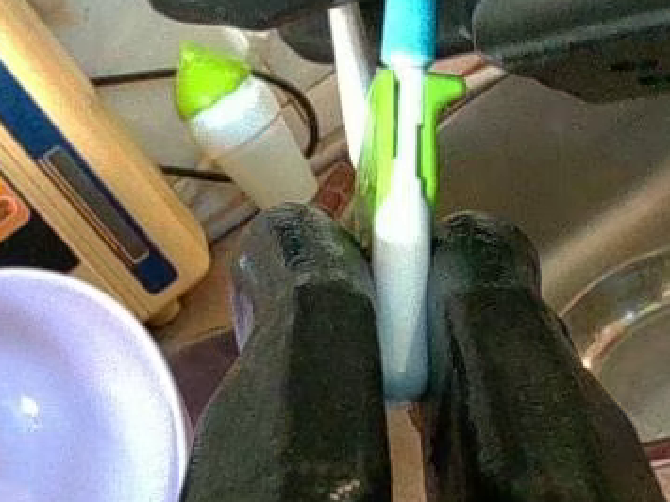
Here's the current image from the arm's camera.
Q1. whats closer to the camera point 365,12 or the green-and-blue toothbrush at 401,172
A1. green-and-blue toothbrush at 401,172

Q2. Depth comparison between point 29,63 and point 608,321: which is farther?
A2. point 608,321

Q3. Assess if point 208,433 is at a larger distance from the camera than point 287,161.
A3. No.

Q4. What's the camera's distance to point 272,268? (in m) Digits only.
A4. 0.085

